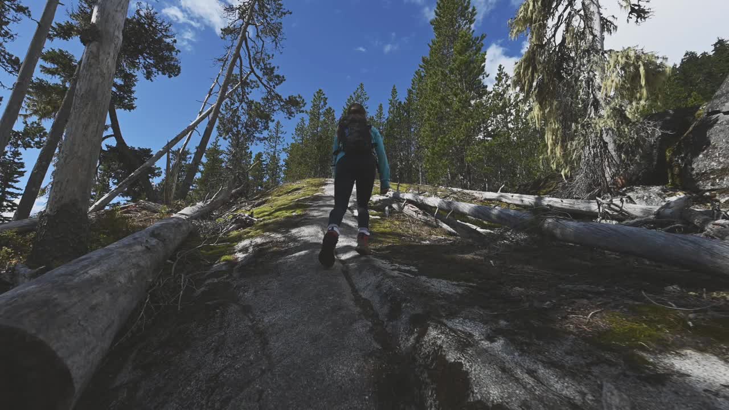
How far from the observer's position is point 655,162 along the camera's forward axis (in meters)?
7.39

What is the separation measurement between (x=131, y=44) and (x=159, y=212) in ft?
25.0

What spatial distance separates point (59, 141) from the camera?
9492mm

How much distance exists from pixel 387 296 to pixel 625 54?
972 centimetres

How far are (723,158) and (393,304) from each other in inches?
338

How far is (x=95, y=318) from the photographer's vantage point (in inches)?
72.1

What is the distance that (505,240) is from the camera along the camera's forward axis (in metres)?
4.50

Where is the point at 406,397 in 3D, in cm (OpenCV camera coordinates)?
(23, 104, 145)

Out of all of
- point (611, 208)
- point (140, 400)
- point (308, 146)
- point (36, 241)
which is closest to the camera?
point (140, 400)

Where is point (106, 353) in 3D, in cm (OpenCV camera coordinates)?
(-185, 107, 193)

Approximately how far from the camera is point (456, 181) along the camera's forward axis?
77.1 ft

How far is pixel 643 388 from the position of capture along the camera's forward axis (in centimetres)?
122

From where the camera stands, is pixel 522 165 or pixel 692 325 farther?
pixel 522 165

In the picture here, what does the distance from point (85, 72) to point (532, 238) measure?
777 cm

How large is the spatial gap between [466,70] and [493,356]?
79.5 feet

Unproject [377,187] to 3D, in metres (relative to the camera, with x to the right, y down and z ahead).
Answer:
(0.65, -0.84, 13.03)

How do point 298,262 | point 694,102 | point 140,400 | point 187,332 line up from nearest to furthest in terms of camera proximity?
1. point 140,400
2. point 187,332
3. point 298,262
4. point 694,102

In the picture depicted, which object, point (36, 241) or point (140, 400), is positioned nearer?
point (140, 400)

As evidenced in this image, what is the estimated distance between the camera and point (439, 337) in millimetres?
1742

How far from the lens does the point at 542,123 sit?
997cm

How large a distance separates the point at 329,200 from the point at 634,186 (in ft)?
28.9

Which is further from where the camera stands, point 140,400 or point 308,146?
point 308,146

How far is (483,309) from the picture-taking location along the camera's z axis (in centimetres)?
210
